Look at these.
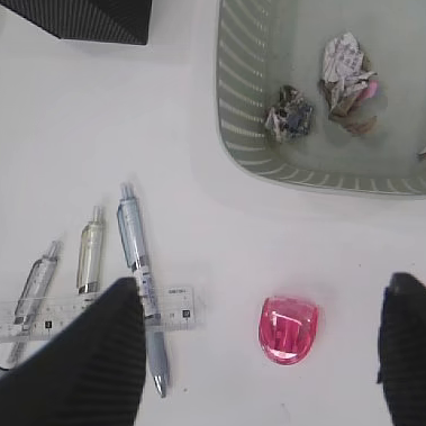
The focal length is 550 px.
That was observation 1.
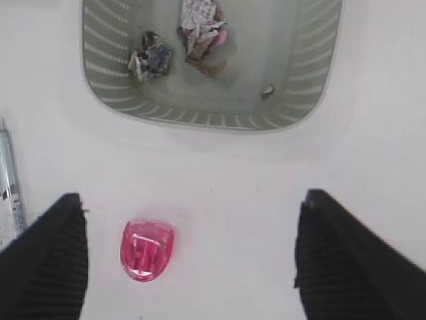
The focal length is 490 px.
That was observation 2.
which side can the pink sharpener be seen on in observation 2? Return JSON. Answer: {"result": "left"}
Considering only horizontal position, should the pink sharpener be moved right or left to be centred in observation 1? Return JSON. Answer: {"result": "left"}
